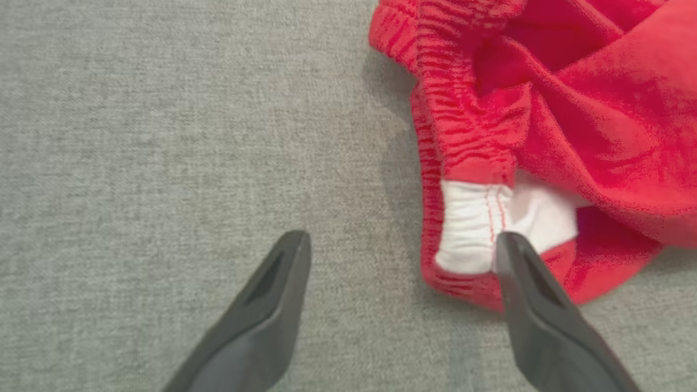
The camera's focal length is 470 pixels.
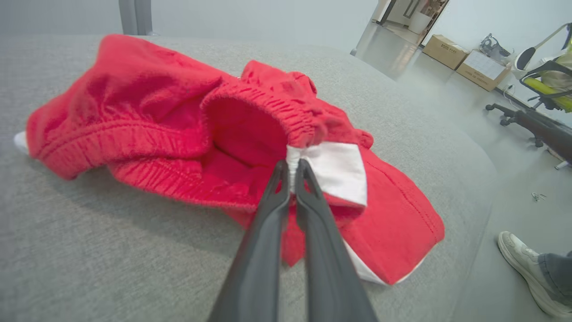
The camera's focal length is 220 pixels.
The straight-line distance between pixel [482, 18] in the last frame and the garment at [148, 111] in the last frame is 375.4 cm.
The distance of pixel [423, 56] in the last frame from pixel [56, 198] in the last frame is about 354.2 cm.
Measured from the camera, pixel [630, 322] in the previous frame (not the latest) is 12.2 cm away.
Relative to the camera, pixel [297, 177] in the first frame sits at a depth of 13.4 cm.
